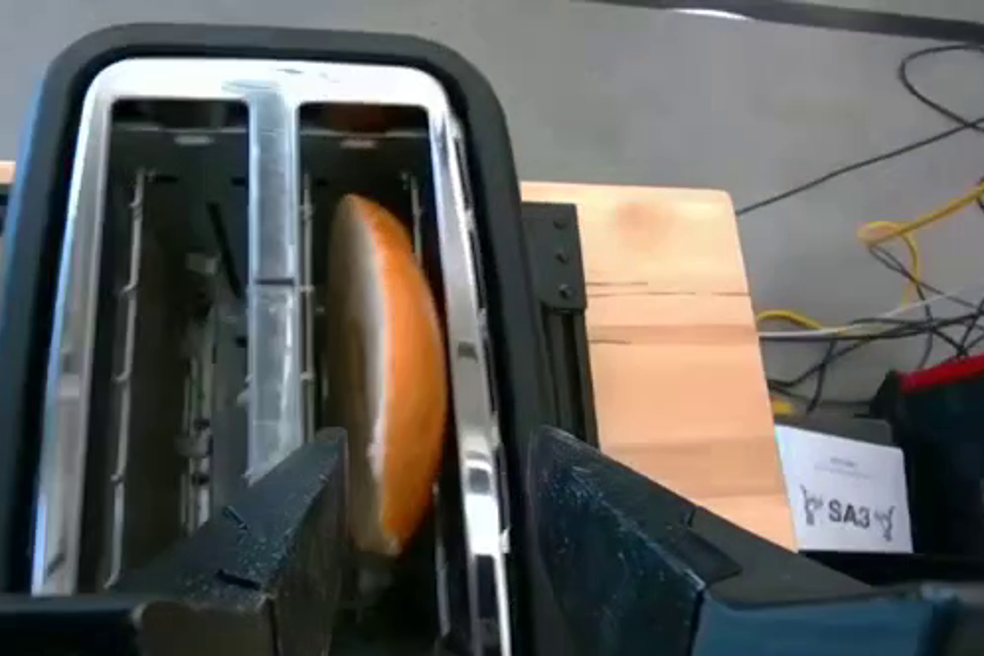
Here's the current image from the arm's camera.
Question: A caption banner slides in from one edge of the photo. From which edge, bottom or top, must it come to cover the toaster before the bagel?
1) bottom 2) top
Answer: 2

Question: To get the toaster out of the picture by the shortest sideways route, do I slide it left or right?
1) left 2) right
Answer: 1

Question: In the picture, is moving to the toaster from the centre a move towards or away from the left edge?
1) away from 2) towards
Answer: 2

